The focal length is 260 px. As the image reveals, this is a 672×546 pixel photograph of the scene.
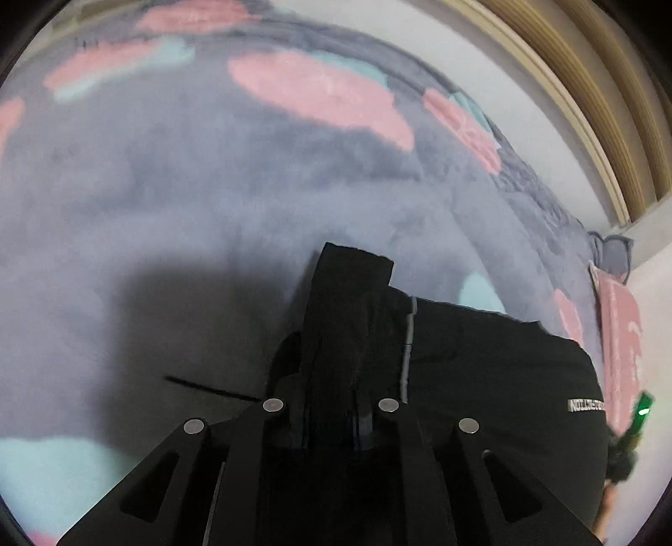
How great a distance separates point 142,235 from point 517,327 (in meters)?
0.304

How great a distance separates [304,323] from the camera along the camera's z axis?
122 mm

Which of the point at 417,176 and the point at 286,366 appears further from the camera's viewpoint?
the point at 417,176

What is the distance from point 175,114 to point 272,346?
0.199 metres

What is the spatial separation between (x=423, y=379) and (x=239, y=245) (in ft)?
0.449

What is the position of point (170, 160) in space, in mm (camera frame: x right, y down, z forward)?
(-107, -84, 134)

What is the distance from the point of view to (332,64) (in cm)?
30.0

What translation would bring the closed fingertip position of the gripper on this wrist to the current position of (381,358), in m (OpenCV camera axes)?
(0.029, 0.006, 0.011)

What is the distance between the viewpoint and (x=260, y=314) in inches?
4.83

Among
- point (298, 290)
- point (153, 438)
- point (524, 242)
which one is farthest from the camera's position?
point (524, 242)

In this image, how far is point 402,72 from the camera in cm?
39.2

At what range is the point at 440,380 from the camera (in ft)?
0.509

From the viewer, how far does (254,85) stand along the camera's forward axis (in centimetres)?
20.2

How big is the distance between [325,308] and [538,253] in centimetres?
44.1

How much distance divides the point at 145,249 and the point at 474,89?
754mm

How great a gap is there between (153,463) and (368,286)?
0.128m

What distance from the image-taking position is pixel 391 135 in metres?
0.258

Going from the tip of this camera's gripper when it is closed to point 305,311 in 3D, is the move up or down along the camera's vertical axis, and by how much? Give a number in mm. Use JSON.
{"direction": "up", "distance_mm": 23}

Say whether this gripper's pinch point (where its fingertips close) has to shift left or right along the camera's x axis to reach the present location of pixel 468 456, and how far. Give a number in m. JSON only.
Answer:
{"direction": "right", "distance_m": 0.039}

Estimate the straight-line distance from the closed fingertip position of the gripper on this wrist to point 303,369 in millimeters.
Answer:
26

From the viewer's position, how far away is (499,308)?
0.737 ft

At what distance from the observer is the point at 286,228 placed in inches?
6.02

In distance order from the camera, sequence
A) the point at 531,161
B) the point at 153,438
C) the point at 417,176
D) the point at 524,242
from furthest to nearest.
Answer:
1. the point at 531,161
2. the point at 524,242
3. the point at 417,176
4. the point at 153,438

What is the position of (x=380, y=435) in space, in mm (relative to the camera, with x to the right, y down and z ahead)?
(17, 51, 78)

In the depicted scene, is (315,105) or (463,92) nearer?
(315,105)

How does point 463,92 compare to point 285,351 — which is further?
point 463,92

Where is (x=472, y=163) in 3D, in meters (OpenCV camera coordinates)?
(0.237, -0.206, 0.357)
